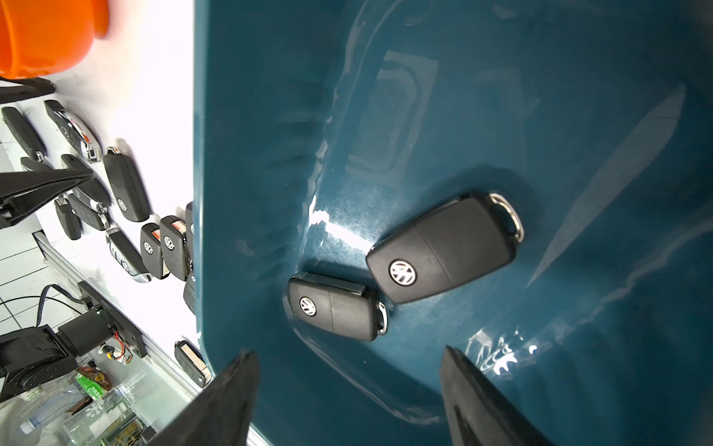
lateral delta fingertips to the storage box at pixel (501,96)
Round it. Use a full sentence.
The left/right gap between the gripper fingers and the storage box at pixel (501,96) measures 0.06m right.
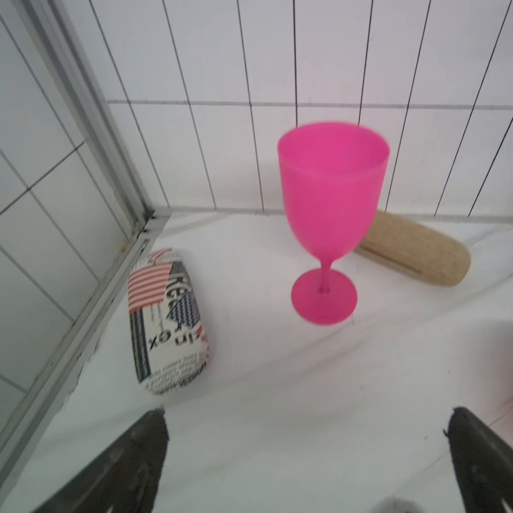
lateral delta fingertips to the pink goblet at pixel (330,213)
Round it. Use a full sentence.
The left/right gap between the gripper fingers and the pink goblet at pixel (330,213) measures 0.02m right.
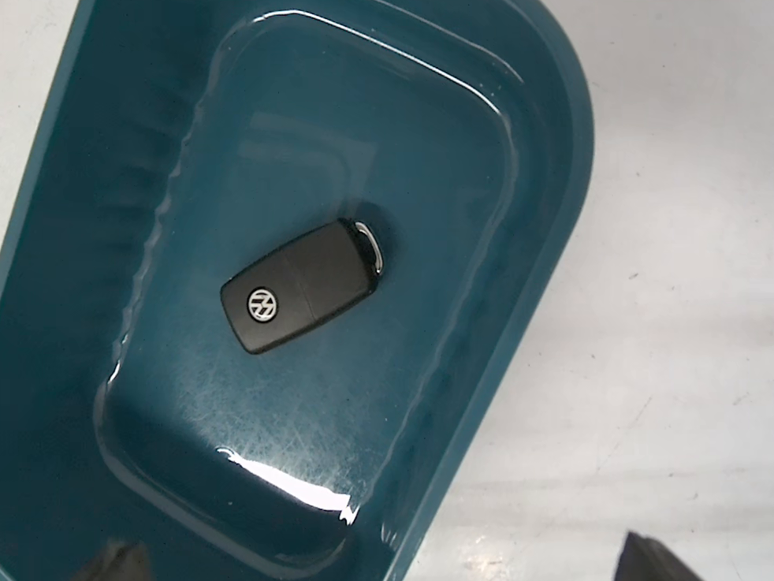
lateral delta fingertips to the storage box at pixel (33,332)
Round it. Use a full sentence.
The left/right gap between the gripper fingers and the storage box at pixel (33,332) measures 0.13m left.
